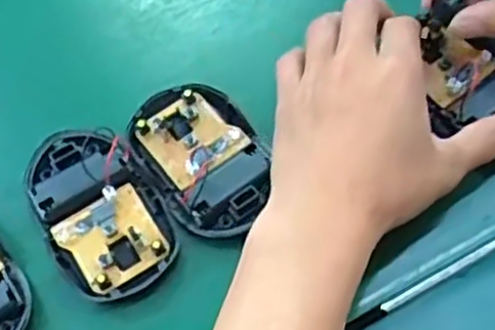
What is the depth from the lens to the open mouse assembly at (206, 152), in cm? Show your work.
Edges: (156, 93), (249, 229)
True size across the line of sight ≈ 8.6 cm
Size in the image = √((249 - 156)² + (229 - 93)²) = 165 px
Focal length ≈ 730 px
Depth = focal length · true size / size in the image = 730 · 8.6 / 165 = 38.0 cm
